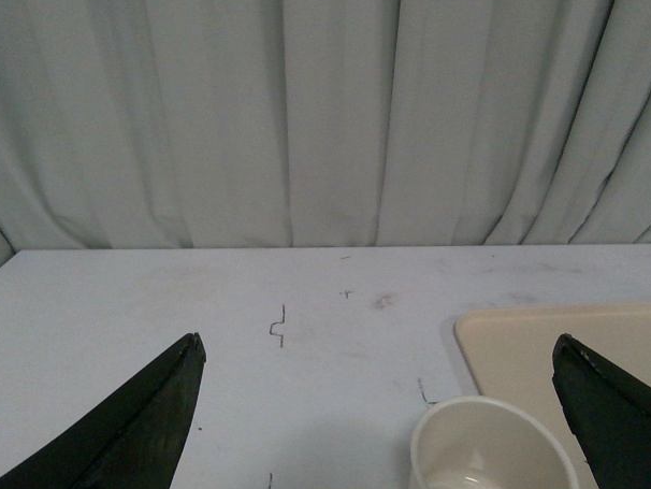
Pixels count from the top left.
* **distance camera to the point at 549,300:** 51cm
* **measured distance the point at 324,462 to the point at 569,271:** 42cm
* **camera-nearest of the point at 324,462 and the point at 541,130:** the point at 324,462
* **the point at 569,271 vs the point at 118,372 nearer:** the point at 118,372
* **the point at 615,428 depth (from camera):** 8cm
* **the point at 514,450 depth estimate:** 30cm
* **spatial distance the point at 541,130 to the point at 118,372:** 54cm
